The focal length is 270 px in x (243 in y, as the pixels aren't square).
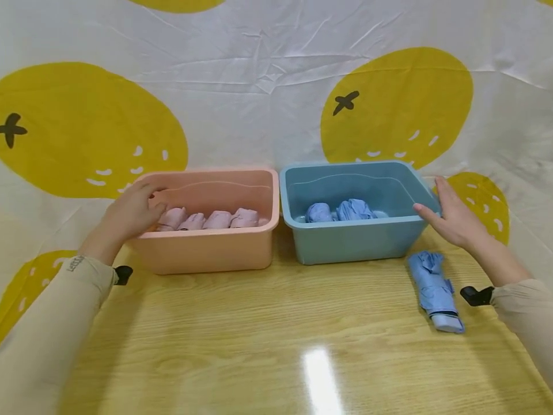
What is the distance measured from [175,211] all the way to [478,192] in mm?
785

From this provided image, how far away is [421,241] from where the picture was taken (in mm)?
630

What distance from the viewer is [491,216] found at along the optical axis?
62.7 cm

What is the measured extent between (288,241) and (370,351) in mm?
320

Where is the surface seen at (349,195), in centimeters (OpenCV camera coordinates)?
(19.6, -3.7, 70.7)

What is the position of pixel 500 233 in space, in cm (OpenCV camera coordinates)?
(54.5, 6.9, 60.6)

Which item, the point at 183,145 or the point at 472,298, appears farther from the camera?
the point at 183,145

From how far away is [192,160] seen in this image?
63.6 centimetres

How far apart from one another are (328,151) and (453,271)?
42.2 centimetres

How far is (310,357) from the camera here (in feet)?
1.52

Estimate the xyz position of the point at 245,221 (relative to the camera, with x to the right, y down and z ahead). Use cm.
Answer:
(-7.6, 3.8, 66.0)

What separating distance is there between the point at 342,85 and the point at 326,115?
7.0 centimetres

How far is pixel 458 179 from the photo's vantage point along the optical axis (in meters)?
0.69

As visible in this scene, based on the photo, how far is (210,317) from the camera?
1.788ft

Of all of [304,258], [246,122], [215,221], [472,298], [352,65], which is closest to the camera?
[472,298]

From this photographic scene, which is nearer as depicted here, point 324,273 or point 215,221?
point 324,273

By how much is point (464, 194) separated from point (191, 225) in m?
0.74

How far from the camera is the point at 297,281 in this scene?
59.2cm

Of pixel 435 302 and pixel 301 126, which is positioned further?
pixel 301 126

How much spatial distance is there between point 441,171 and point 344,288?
439 mm

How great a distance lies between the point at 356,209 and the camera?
2.155 feet

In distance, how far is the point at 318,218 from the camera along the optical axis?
683 millimetres

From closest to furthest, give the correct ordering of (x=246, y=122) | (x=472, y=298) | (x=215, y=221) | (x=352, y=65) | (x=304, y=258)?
(x=472, y=298), (x=352, y=65), (x=246, y=122), (x=304, y=258), (x=215, y=221)
